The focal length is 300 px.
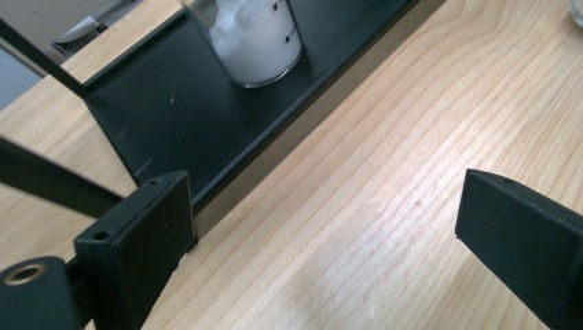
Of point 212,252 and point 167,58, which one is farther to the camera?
point 167,58

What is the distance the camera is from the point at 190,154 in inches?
8.14

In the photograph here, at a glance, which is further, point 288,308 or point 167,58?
point 167,58

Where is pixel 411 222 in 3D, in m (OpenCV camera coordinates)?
(0.057, 0.027, 0.140)

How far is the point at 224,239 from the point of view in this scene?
16.2 centimetres

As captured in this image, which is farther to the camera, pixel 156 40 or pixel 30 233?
pixel 156 40

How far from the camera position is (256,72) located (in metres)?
0.216

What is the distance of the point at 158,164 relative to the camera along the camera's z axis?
211mm

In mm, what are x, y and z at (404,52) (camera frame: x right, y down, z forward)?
(76, -74, 197)

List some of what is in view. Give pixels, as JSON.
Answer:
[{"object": "shelf jar", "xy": [255, 37]}]

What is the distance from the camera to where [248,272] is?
14.9cm

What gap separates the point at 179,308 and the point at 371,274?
97 mm

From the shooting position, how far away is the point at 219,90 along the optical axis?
0.772 feet

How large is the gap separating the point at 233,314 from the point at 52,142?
0.242 metres

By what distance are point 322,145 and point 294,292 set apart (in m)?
0.082

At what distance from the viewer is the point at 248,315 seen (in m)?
0.139

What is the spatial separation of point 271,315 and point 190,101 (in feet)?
0.568

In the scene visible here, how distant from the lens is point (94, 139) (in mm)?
251
